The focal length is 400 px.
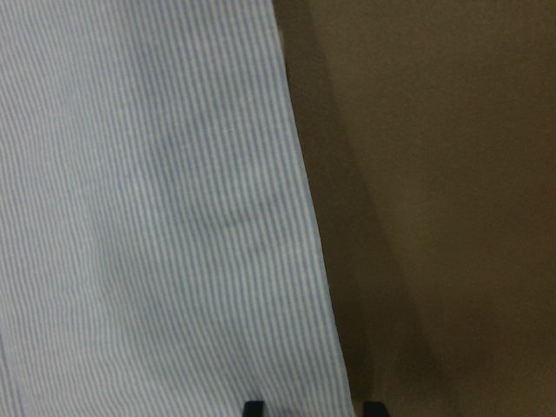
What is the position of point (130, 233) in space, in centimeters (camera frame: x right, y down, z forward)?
(-6.0, 1.0, 16.2)

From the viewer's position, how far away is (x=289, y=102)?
0.141 metres

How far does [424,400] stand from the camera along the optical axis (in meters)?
0.152

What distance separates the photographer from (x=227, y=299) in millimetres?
156

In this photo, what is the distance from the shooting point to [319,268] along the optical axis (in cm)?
14.8

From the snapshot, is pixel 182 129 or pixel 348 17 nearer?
pixel 348 17

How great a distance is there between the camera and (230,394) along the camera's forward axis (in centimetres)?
16.2

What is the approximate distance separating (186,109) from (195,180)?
1.04 inches

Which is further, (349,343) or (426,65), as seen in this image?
(349,343)

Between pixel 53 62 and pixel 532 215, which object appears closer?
pixel 532 215

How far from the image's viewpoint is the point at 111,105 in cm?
15.8

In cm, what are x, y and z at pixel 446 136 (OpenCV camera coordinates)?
(5.5, -2.3, 13.1)

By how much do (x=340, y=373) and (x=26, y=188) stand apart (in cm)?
15.3

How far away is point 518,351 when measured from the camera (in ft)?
0.458

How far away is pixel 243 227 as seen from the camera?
0.151m

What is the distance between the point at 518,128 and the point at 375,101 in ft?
0.147

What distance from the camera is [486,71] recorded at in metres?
0.125

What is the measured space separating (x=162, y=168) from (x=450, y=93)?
4.15 inches

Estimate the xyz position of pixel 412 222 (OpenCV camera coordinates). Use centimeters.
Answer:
(4.6, 0.5, 14.0)

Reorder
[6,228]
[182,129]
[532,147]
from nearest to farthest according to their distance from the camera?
1. [532,147]
2. [182,129]
3. [6,228]

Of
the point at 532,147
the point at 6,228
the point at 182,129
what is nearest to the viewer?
the point at 532,147

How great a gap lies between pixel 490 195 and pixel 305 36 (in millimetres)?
81
